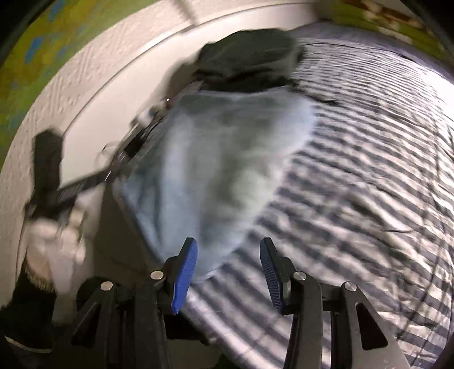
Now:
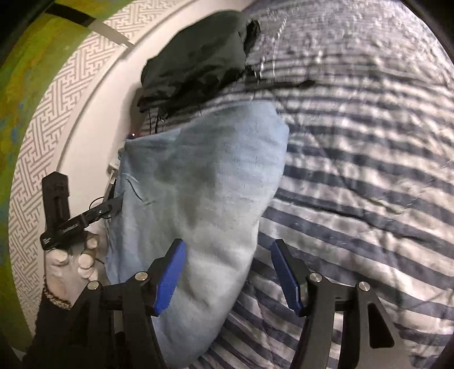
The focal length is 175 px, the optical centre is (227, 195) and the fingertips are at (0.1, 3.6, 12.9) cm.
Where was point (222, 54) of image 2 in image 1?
[280, 63]
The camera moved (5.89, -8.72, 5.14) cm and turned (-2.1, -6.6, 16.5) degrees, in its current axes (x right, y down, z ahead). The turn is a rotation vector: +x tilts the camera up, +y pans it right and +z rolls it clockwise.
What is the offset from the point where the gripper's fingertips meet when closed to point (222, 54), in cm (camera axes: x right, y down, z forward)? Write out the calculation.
In image 1: (280, 63)
Lens distortion: too large to triangulate
Estimated depth ~ 19.2 cm
Right of the camera ~ -0.7 cm
Down from the camera ~ -20.6 cm
From the fingertips = (right, down, depth) - fingertips = (-0.7, -20.6, 19.2) - (0.1, 3.6, 12.9) = (-0.8, -24.2, 6.3) cm
If I closed now, would that point be between the fingertips? no
